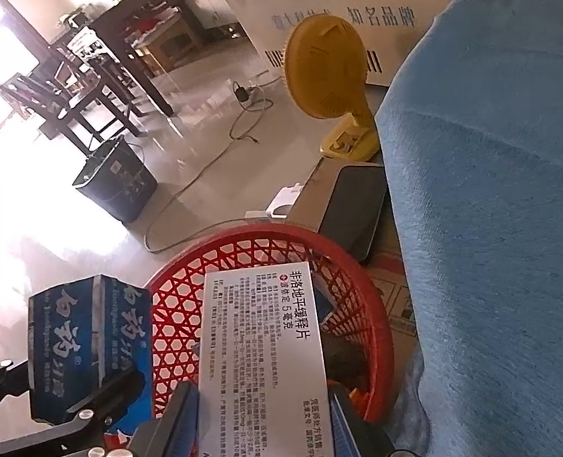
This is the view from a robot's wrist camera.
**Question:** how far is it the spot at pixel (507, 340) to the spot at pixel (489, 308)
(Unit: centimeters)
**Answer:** 1.4 centimeters

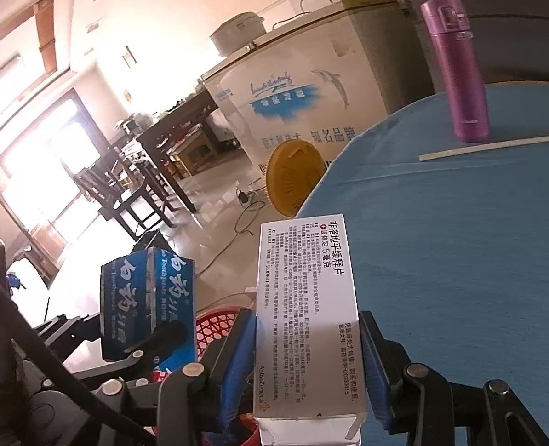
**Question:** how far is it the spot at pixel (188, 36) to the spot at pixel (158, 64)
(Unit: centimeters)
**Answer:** 89.1 centimeters

